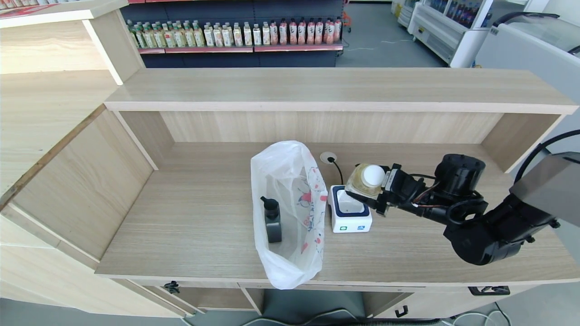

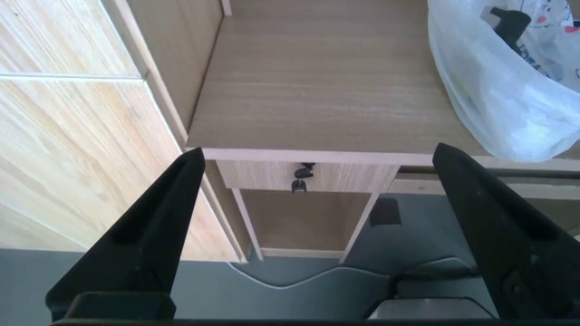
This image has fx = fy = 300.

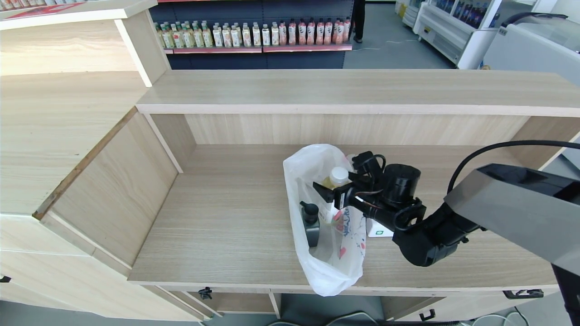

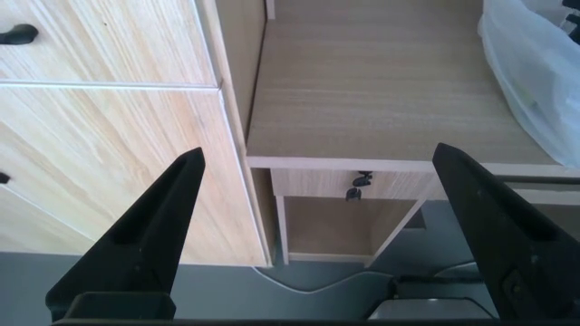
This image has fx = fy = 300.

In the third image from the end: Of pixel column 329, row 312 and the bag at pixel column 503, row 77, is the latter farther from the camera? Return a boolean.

false

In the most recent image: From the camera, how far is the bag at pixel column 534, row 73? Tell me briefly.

Around 0.398 metres.

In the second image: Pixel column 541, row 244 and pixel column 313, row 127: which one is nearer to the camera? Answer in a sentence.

Pixel column 541, row 244 is nearer.

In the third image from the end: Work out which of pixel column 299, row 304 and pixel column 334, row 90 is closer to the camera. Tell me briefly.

Closer: pixel column 334, row 90

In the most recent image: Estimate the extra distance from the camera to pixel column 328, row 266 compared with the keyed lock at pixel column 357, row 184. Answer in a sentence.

The gap is 0.587 metres.

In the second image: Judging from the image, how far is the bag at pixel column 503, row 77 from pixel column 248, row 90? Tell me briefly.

Roughly 0.345 metres in a straight line.

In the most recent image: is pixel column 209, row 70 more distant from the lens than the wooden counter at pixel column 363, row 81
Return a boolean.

false

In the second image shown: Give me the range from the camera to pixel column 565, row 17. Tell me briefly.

Maybe 0.437 metres.

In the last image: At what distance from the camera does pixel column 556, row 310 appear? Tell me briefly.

Roughly 0.070 metres from the viewpoint.

